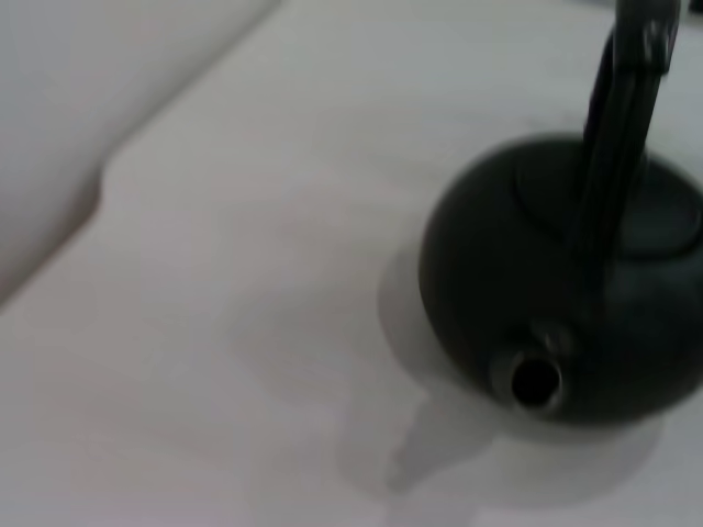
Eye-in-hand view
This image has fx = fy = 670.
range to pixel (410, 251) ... 36.1 centimeters
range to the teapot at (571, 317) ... 23.0 centimeters
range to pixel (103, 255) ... 34.7 centimeters
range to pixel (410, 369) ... 30.6 centimeters
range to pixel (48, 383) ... 29.1 centimeters
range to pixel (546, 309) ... 23.3 centimeters
